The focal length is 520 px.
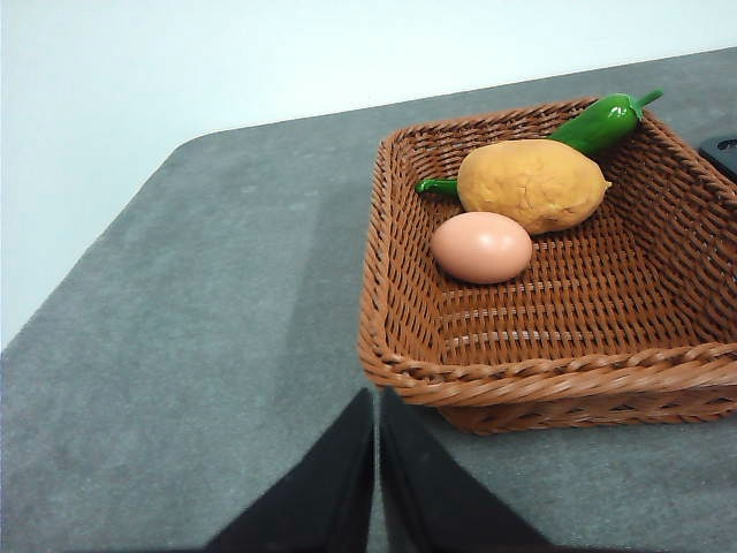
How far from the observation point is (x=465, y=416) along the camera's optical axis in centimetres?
22.7

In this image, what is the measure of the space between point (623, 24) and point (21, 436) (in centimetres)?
75.3

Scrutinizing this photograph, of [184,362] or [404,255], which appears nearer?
[404,255]

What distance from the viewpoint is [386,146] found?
0.405 m

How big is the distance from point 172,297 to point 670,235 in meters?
0.335

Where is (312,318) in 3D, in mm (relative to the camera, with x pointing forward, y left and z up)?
(342, 42, -27)

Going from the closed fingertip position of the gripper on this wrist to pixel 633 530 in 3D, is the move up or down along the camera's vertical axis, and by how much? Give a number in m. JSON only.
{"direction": "down", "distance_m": 0.068}

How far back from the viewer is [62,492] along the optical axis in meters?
0.258

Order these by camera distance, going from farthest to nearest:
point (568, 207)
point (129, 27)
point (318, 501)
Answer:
point (129, 27), point (568, 207), point (318, 501)

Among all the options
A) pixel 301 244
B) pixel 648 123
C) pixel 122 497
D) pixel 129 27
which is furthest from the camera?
pixel 129 27

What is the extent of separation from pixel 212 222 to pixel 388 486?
41.8 cm

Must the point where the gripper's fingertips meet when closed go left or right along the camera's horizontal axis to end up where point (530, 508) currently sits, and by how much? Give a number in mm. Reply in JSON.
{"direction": "right", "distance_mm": 62}

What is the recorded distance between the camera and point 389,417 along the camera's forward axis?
10.5 cm

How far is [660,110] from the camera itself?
54.2 cm

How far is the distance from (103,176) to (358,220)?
1.610 ft

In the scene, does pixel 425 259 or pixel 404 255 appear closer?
pixel 404 255

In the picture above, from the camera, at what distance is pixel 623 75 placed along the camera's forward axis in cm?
64.8

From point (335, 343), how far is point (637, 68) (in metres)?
0.578

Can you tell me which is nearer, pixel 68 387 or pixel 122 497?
pixel 122 497

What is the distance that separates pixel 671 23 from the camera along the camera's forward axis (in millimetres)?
667

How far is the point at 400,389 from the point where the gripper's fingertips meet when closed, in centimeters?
7.6

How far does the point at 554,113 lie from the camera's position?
1.351 feet

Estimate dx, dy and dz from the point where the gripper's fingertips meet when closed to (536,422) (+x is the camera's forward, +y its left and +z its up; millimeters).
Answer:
(108, -69, -34)

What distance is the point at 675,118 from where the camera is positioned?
1.701 ft

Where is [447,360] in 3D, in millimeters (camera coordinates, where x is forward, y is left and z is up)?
(276, -37, -44)

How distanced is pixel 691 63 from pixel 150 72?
0.677 meters

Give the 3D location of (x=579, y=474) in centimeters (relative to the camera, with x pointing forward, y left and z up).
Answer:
(22.4, -8.6, -8.4)
